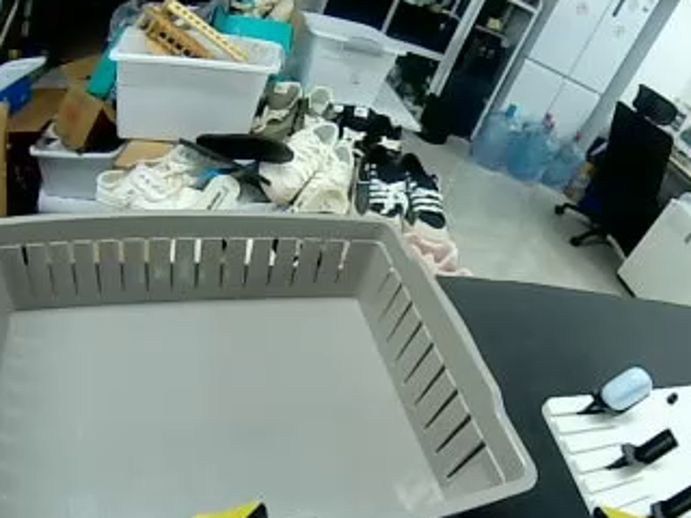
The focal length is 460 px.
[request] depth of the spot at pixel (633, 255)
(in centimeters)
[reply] It's about 225.0 centimeters away.
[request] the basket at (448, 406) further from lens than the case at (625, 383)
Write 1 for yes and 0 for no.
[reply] 0
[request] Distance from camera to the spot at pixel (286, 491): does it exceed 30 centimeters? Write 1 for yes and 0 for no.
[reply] 0
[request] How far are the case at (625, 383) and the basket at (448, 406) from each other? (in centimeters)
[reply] My estimate is 18.6 centimeters.
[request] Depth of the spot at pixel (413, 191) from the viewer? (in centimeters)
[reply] Depth: 99.8 centimeters.
